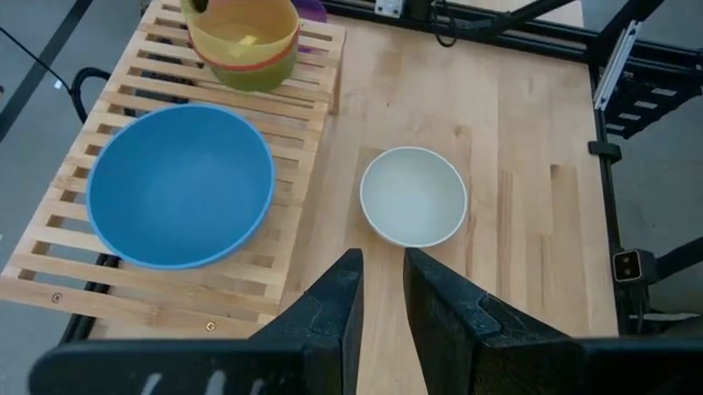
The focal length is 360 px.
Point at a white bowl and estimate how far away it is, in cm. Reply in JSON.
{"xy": [413, 190], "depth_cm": 54.4}
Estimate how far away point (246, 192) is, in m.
0.333
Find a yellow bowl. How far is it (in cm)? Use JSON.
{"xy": [243, 31], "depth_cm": 41.7}
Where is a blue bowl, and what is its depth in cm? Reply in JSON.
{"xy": [179, 198], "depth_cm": 33.2}
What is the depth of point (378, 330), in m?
0.487
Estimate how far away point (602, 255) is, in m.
0.560
